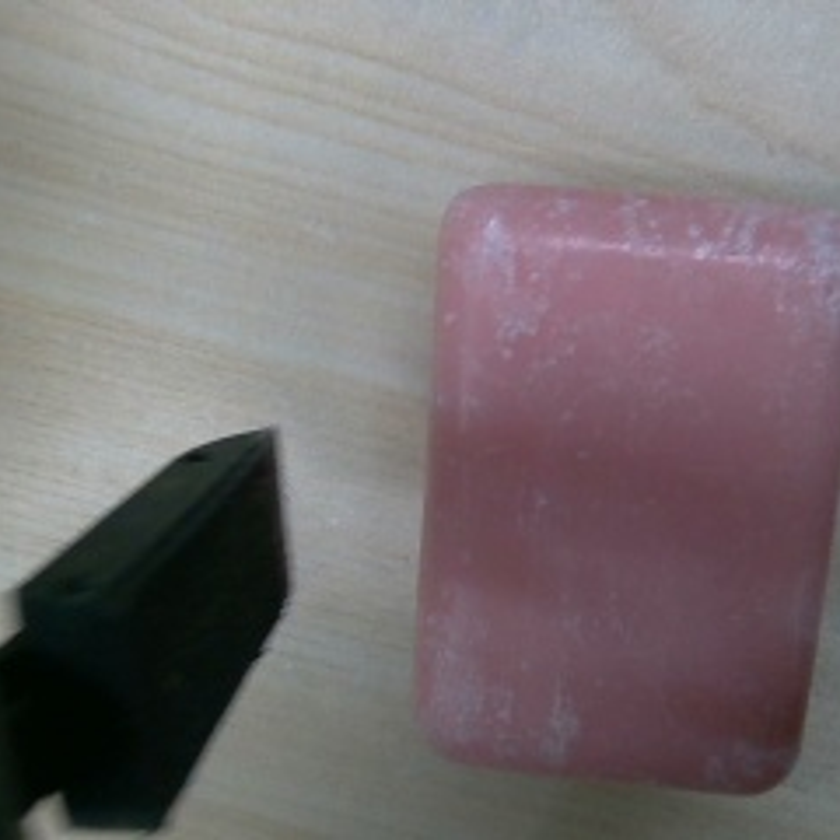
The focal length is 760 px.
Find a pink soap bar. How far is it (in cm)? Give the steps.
Position in the image: (652, 320)
Edge pixels: (615, 779), (659, 196)
Size in the image = √((659 − 615)² + (779 − 196)²) = 585 px
Actual size ≈ 7.3 cm
Distance from the camera = focal length × actual size ÷ size in the image = 760 × 7.3 ÷ 585 = 9.5 cm
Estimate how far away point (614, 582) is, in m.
0.093
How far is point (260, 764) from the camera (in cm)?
13.5
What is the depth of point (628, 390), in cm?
8.9
